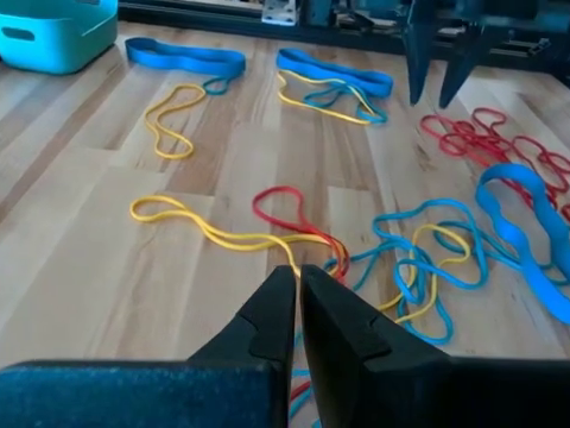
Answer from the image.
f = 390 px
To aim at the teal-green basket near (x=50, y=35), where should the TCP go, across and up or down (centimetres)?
left by 22.5 centimetres and up by 9.7 centimetres

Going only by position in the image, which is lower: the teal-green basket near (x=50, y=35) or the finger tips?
the finger tips

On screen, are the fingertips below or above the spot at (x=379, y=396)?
above

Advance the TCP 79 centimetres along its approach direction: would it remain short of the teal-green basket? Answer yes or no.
no

